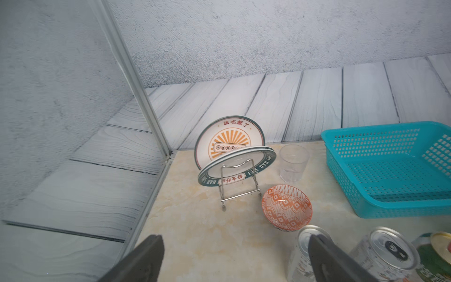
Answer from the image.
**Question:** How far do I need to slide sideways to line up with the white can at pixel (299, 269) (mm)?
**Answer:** From here, 107 mm to the right.

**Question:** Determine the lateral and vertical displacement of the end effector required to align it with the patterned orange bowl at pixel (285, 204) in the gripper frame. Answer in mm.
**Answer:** Aligning the claw with the patterned orange bowl at pixel (285, 204) in the tool frame takes 146 mm to the right and 225 mm down.

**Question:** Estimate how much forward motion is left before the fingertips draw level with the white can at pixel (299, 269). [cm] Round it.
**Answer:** Approx. 8 cm.

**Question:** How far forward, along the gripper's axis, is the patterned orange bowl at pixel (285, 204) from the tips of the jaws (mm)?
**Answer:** The patterned orange bowl at pixel (285, 204) is 253 mm ahead.

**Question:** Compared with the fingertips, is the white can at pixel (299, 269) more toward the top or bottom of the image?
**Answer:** The white can at pixel (299, 269) is nearer the bottom of the image than the fingertips.

